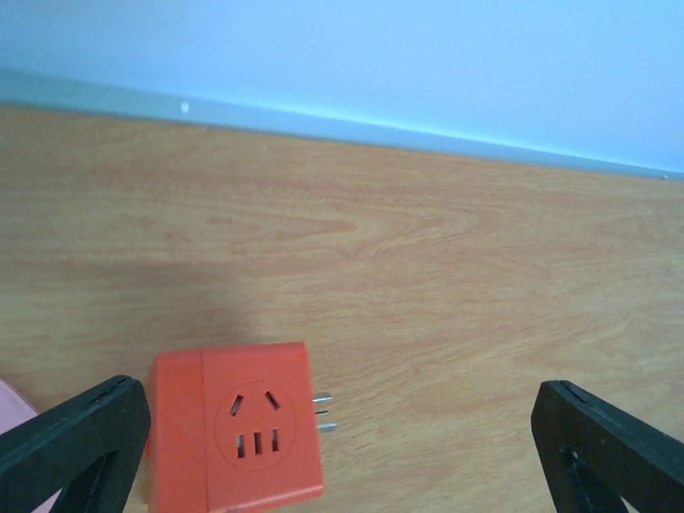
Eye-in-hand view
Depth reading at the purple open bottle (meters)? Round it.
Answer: Not in frame
